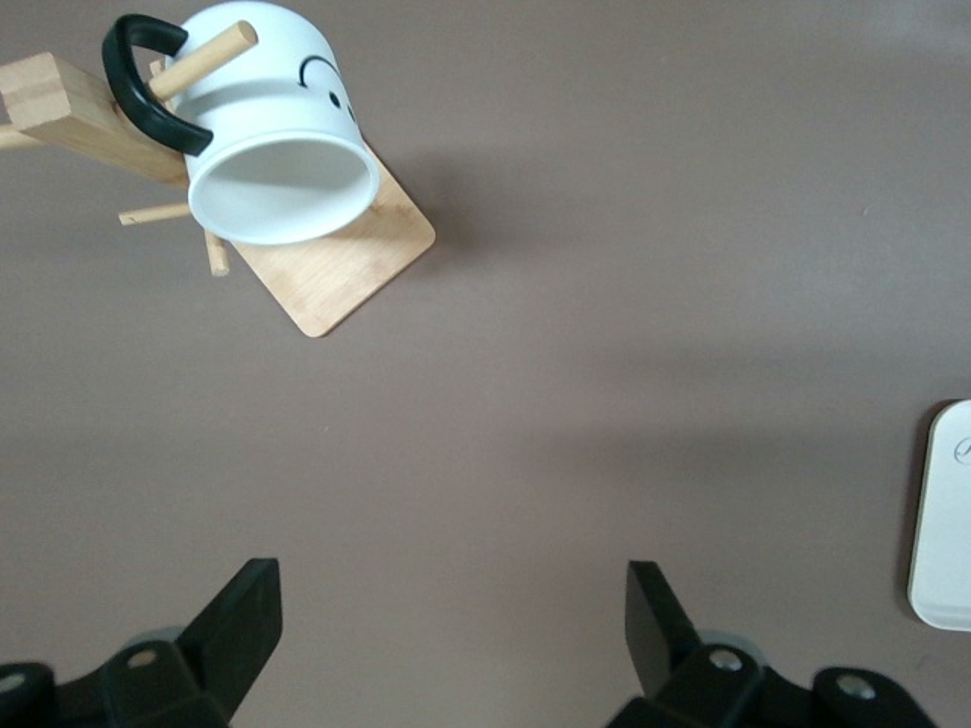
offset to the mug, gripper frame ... 3.7 inches to the left, 6.4 inches up, 5.5 inches forward
